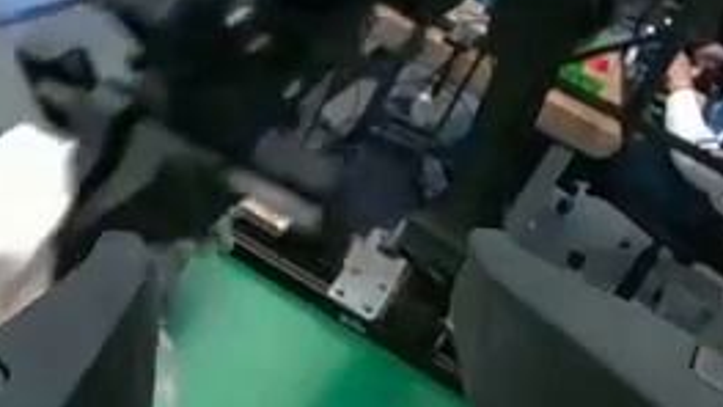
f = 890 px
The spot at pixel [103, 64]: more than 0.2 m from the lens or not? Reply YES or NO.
YES
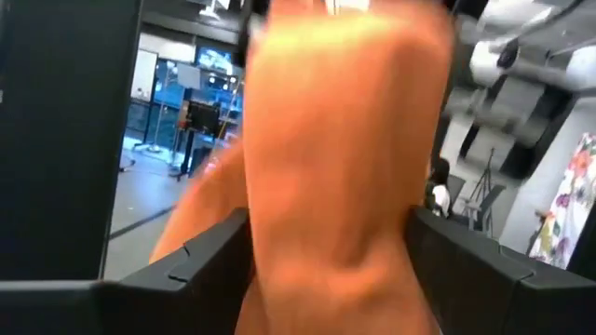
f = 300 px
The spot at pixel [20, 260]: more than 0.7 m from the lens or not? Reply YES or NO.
YES
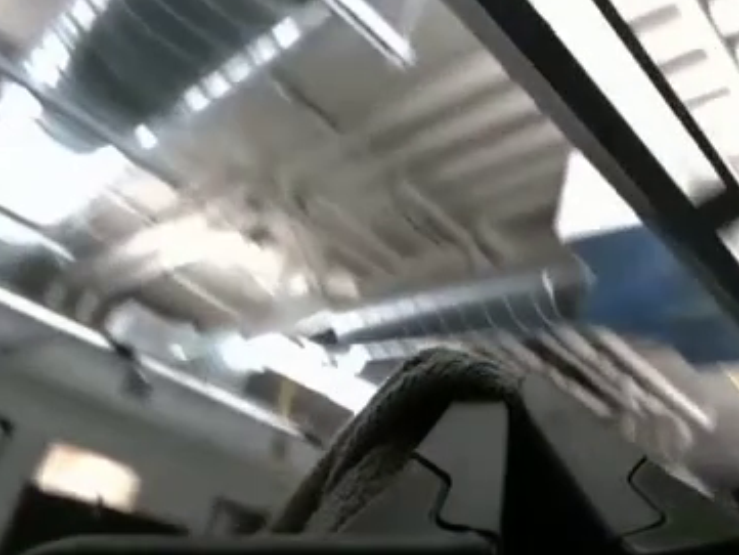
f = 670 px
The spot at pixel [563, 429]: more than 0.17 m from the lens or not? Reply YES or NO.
NO
